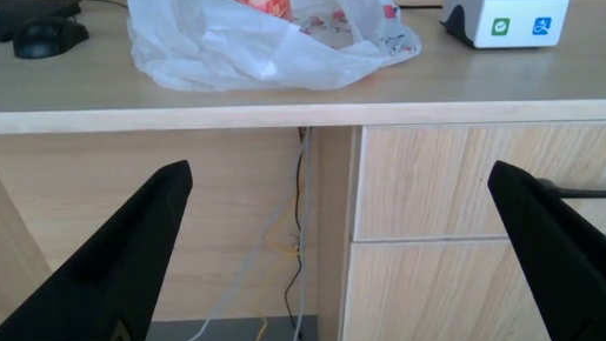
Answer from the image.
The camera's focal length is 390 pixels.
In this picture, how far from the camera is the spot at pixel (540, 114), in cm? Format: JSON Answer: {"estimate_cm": 34.3}
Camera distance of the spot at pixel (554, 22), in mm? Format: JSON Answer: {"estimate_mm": 411}
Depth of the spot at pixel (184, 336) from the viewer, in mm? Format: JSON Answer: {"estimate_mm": 1138}
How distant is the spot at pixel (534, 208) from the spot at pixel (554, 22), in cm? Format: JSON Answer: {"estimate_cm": 41.1}
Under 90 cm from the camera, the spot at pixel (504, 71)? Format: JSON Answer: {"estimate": true}
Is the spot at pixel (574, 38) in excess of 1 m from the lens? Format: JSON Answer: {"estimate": false}
